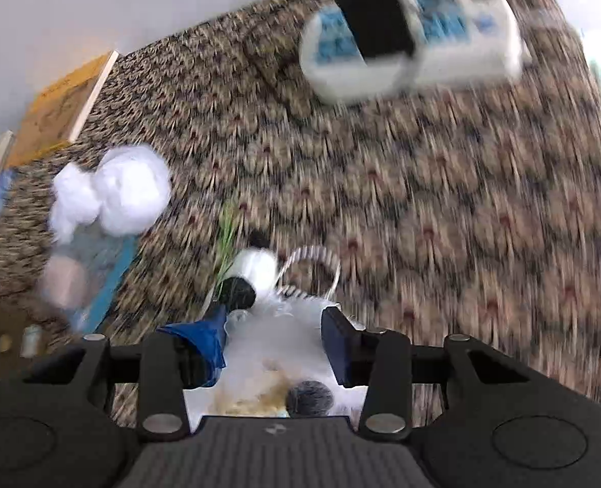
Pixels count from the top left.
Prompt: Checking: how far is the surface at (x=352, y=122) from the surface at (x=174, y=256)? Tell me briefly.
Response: Just about 17.1 centimeters.

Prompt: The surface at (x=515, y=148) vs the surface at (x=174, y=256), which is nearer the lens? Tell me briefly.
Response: I'd say the surface at (x=515, y=148).

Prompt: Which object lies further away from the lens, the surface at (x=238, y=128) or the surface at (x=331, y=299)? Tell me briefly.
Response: It would be the surface at (x=238, y=128).

